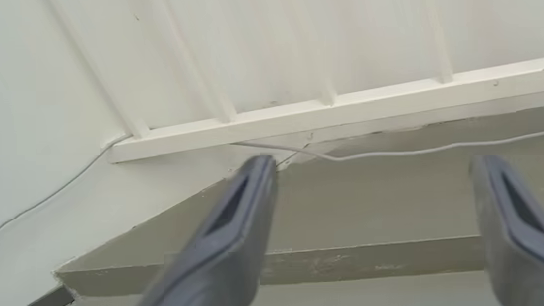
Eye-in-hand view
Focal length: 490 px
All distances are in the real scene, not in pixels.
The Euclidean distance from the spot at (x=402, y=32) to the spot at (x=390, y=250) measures 43.2 centimeters.
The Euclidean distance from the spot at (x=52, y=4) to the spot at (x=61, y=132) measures 22.7 centimeters.
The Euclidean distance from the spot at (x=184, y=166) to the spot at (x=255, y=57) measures 27.4 centimeters.
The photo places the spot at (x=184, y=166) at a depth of 106.4 centimeters.
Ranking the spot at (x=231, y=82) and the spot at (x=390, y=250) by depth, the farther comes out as the spot at (x=231, y=82).
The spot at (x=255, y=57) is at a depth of 105.3 centimeters.
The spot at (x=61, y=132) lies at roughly 94.1 centimeters from the camera.
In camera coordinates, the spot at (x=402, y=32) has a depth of 91.4 centimeters.
